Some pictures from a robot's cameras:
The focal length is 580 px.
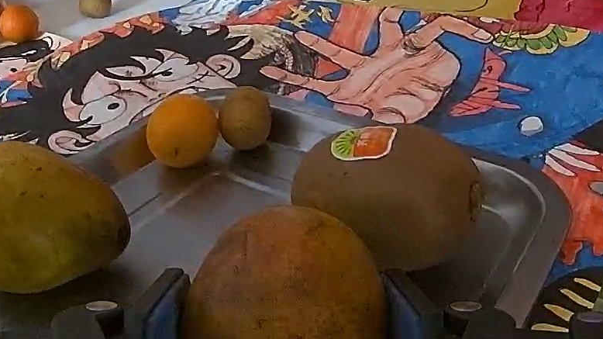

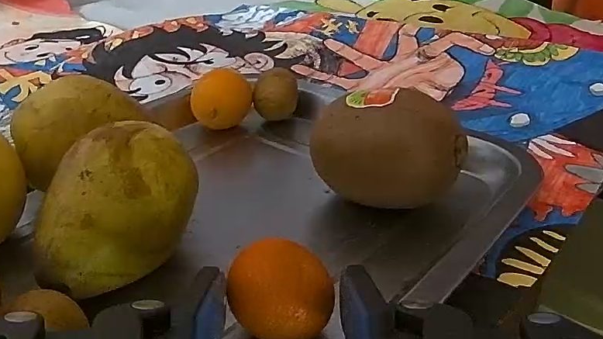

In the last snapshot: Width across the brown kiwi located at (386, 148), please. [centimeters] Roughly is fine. Roughly 6 centimeters.
